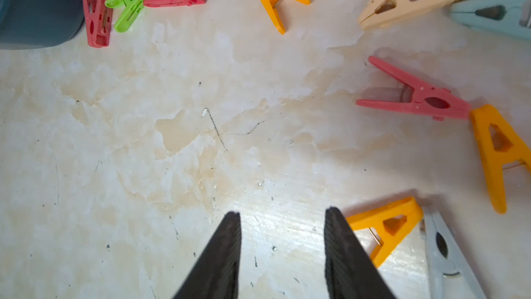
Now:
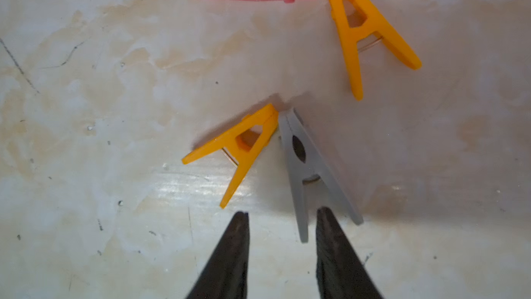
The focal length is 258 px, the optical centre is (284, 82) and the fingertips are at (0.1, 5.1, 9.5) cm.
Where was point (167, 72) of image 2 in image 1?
[325, 154]
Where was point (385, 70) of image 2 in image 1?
[526, 190]
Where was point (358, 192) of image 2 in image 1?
[494, 296]
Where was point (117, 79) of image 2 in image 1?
[285, 151]
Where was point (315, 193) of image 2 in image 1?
[449, 286]
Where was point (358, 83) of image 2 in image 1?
[502, 200]
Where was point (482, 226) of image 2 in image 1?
out of view
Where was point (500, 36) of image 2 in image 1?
out of view
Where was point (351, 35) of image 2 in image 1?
[496, 158]
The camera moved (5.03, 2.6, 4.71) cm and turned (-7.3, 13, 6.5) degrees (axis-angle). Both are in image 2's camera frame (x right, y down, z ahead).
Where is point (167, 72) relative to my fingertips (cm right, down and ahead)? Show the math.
Match in image 1: (325, 154)
Lens distortion: small
With the camera's turn undone = (325, 154) rotated by (7.3, -13, -6.5) degrees = (272, 117)
Shift in x = 272 − 167 = 105 px
Pixels from centre = 272 − 284 = -12 px
Depth = (focal length × move right − pixels from centre × move ahead) / shift = (258 × 5.03 − (-12) × 4.71) / 105 = (1297.74 − (-56.52)) / 105 = 1354.26 / 105 = 12.9 cm
Right of the camera = (x − centre x) × depth / focal length = (167 − 284) × 12.9 / 258 = -5.8 cm
Down from the camera = (y − centre y) × depth / focal length = (72 − 82) × 12.9 / 258 = -0.5 cm
Offset = (right, down, depth) − fingertips = (-5.8, -0.5, 12.9) − (0.1, 5.1, 9.5) = (-5.9, -5.6, 3.4) cm
Between the fingers? no
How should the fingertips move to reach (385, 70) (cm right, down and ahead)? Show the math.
Match in image 1: (526, 190)
Lens distortion: small
With the camera's turn undone = (526, 190) rotated by (7.3, -13, -6.5) degrees = (435, 120)
Shift in x = 435 − 385 = 50 px
Pixels from centre = 435 − 284 = 151 px
Depth = (focal length × move right − pixels from centre × move ahead) / shift = (258 × 5.03 − 151 × 4.71) / 50 = (1297.74 − 711.21) / 50 = 586.53 / 50 = 11.7 cm
Right of the camera = (x − centre x) × depth / focal length = (385 − 284) × 11.7 / 258 = 4.6 cm
Down from the camera = (y − centre y) × depth / focal length = (70 − 82) × 11.7 / 258 = -0.5 cm
Offset = (right, down, depth) − fingertips = (4.6, -0.5, 11.7) − (0.1, 5.1, 9.5) = (4.5, -5.6, 2.2) cm
Between the fingers? no
